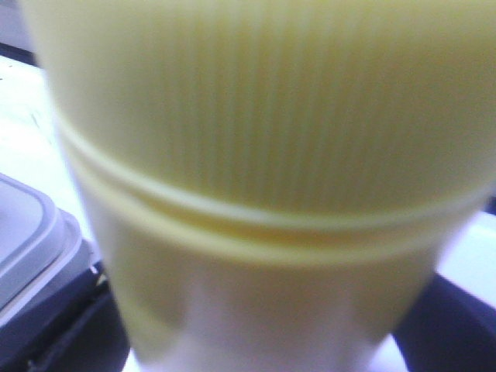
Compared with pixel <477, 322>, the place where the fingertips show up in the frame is higher.
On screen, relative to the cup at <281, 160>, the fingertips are lower.
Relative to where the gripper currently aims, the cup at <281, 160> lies 0.3 inches to the right and 1.6 inches up.
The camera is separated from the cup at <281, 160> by 3.9 inches.
